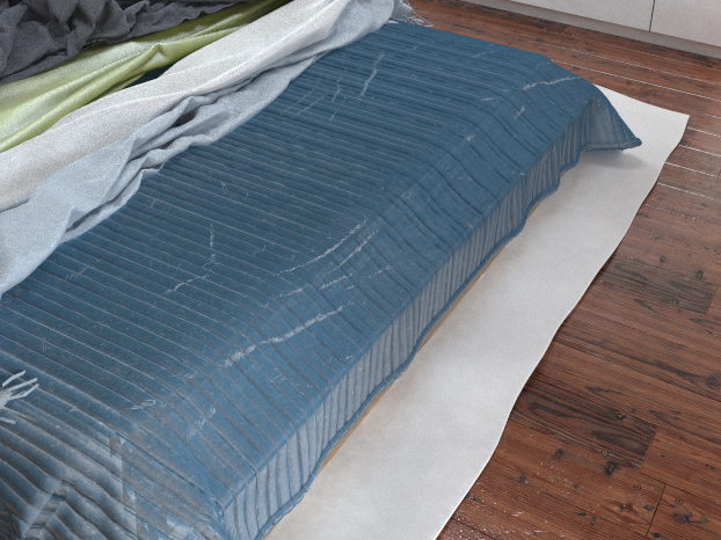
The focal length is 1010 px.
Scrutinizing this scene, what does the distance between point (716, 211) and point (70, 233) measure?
5.49 ft

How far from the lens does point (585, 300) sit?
235 centimetres

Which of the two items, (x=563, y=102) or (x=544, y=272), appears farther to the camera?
(x=563, y=102)

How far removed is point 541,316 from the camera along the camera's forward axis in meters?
2.28

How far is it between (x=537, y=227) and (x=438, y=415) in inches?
28.2

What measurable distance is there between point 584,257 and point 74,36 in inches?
53.1

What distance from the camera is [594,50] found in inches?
142

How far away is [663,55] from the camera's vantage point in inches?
142

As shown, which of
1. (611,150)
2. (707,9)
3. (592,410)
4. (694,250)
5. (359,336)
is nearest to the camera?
(359,336)

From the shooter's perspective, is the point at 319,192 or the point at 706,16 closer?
the point at 319,192

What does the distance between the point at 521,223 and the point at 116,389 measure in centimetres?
115

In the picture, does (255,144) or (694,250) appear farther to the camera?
(694,250)

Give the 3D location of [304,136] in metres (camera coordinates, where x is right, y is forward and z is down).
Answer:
(-0.13, 2.31, -0.30)

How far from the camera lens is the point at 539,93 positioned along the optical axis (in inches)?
104

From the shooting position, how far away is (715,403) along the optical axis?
2.09 metres

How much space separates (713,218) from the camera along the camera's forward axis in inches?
105

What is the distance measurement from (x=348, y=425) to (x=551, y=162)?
1.00 metres

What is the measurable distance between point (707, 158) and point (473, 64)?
2.58 feet

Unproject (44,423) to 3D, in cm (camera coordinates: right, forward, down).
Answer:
(-46, 158, 21)

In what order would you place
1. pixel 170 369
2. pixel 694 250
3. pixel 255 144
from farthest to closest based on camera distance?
pixel 694 250, pixel 255 144, pixel 170 369

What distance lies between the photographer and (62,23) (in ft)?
7.99

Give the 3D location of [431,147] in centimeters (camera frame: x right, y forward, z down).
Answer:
(16, 230, -27)

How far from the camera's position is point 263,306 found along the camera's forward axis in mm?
1806
